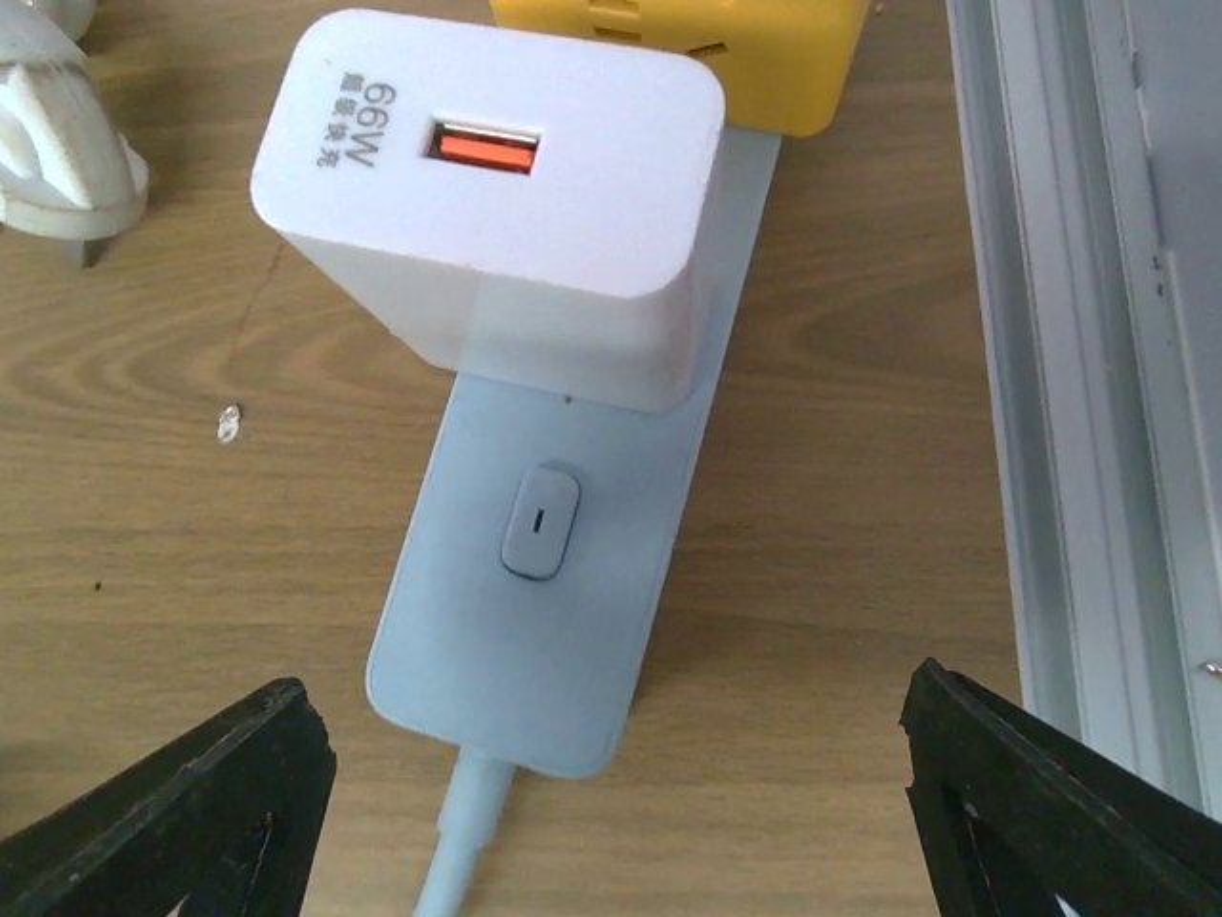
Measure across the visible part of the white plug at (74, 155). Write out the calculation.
Physical size ≈ 4.7 cm
Endpoints: (74, 42), (74, 256)
Size in the image = 256 − 42 = 214 px
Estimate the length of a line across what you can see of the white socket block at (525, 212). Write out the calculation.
Physical size ≈ 5.0 cm
Endpoints: (255, 173), (704, 238)
Size in the image = √((704 − 255)² + (238 − 173)²) = 454 px
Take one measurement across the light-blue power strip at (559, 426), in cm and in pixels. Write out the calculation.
Physical size ≈ 4.3 cm
Endpoints: (452, 397), (694, 464)
Size in the image = √((694 − 452)² + (464 − 397)²) = 251 px
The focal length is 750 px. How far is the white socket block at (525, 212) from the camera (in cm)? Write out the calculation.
Depth = focal length × physical size ÷ size in the image = 750 × 5.0 ÷ 454 = 8.3 cm
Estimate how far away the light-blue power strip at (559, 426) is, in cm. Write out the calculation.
Depth = focal length × physical size ÷ size in the image = 750 × 4.3 ÷ 251 = 12.8 cm
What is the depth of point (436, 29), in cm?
8.3
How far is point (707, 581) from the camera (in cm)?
14.8
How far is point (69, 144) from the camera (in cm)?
14.4
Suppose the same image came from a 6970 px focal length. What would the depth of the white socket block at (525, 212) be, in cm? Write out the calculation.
Depth = focal length × physical size ÷ size in the image = 6970 × 5.0 ÷ 454 = 76.8 cm
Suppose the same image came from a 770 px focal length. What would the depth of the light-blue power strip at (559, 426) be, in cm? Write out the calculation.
Depth = focal length × physical size ÷ size in the image = 770 × 4.3 ÷ 251 = 13.2 cm
